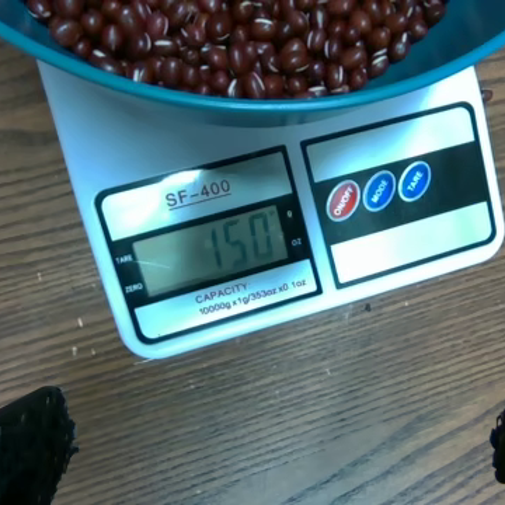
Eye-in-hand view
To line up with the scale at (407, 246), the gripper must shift right.
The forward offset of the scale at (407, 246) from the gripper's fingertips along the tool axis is 8.7cm.
